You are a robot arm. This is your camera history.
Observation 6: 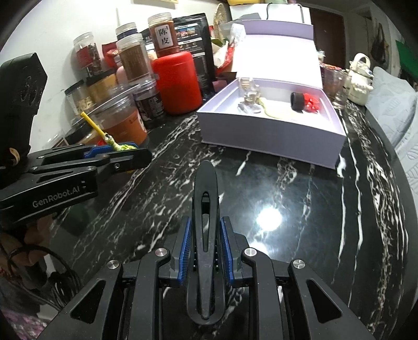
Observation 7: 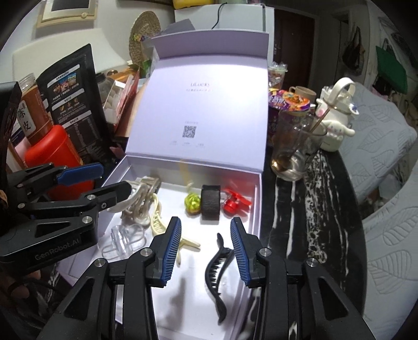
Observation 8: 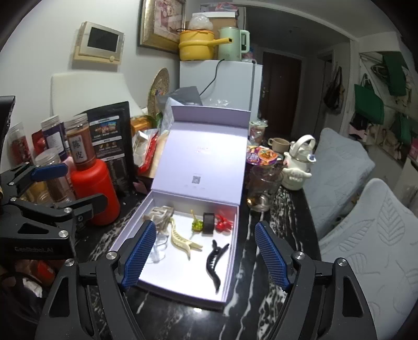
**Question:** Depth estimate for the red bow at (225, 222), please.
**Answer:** The depth is 36.8 cm.

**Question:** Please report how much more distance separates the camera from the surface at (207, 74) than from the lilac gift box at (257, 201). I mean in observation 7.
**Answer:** 4.7 cm behind.

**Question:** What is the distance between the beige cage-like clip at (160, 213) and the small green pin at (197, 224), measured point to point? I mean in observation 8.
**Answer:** ~8.3 cm

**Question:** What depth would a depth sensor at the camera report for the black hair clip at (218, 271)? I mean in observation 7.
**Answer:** 17.3 cm from the camera.

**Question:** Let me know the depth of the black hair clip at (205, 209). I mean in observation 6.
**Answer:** It's 11.5 cm away.

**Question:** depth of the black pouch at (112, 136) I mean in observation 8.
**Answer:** Roughly 35.9 cm from the viewpoint.

